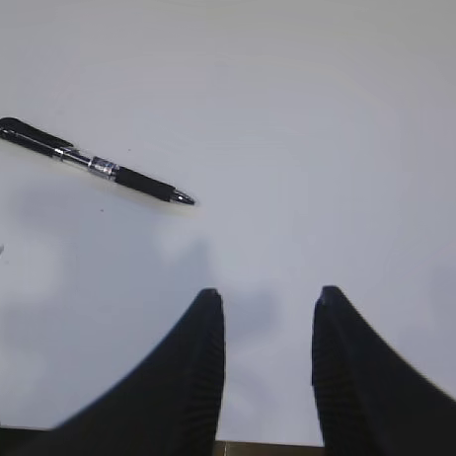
[INFO] gripper lateral delta to the pen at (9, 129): left 0.162 metres
[INFO] forward gap from the fingertips along the approach axis to the pen: 0.211 metres
